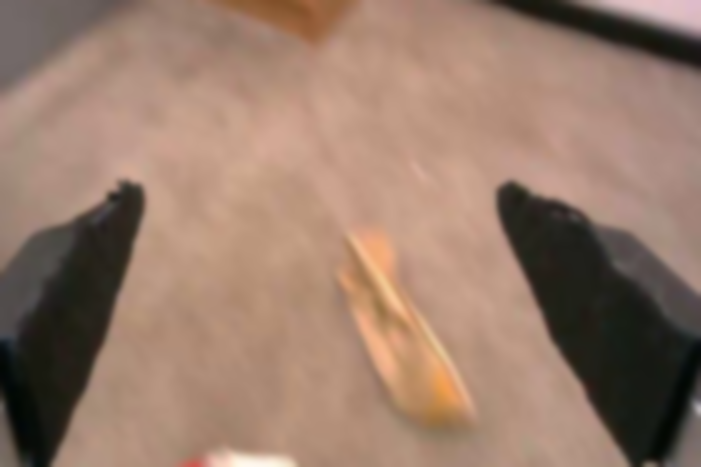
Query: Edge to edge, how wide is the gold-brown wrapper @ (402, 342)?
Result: around 0.07 meters
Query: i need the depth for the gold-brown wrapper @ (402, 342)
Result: around 0.43 meters
